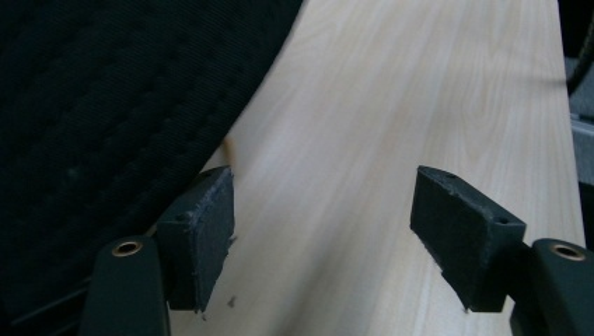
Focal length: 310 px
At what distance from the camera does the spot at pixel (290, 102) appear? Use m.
0.264
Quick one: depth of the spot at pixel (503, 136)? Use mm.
244
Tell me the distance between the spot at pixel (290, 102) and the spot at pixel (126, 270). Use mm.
221
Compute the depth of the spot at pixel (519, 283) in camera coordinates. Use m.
0.067
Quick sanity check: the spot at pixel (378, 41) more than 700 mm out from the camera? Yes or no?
no
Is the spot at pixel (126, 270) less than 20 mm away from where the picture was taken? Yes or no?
no
